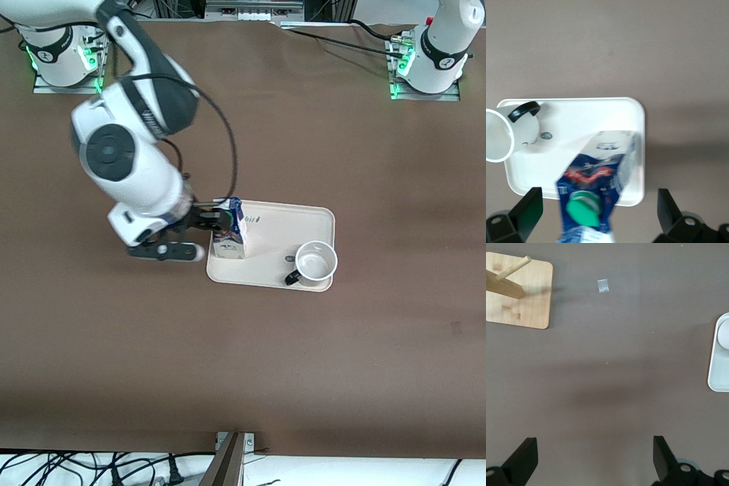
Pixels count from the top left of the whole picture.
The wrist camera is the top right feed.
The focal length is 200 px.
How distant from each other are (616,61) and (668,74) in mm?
92

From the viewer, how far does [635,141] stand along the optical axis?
14.25 inches

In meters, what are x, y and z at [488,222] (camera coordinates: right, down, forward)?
(-0.063, 0.054, 0.105)

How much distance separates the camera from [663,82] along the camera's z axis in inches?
13.20

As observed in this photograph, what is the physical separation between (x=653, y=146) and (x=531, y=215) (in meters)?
0.271

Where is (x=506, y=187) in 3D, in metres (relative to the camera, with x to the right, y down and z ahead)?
(-0.242, 0.158, 0.473)

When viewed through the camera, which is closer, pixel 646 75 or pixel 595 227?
pixel 595 227

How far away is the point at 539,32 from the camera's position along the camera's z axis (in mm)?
369

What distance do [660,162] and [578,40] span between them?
0.271 meters

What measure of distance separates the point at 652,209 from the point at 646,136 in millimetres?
155

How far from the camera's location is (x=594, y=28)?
34.3 centimetres

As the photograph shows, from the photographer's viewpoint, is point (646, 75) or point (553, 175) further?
point (553, 175)

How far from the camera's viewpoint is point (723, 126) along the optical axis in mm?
326

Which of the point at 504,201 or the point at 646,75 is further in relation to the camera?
the point at 504,201

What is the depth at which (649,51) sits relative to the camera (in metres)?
0.330

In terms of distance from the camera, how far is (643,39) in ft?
1.076

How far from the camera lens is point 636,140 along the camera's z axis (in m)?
0.366
